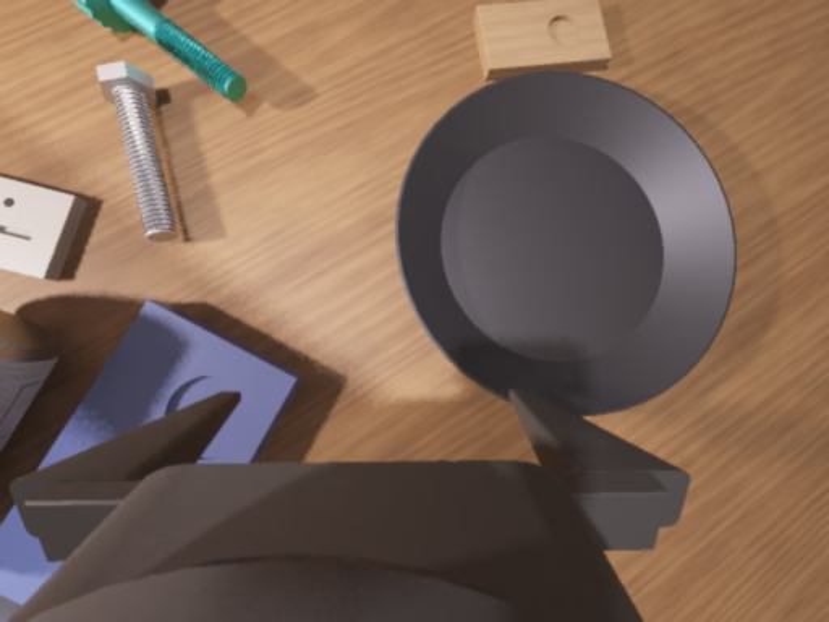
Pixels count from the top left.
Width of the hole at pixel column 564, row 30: 0.023 meters
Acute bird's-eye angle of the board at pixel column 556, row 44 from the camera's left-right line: 9 degrees
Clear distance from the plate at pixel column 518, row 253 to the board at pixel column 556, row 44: 0.021 meters
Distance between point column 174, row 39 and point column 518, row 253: 0.233 meters
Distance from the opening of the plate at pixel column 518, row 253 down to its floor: 0.021 meters
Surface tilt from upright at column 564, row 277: 90 degrees
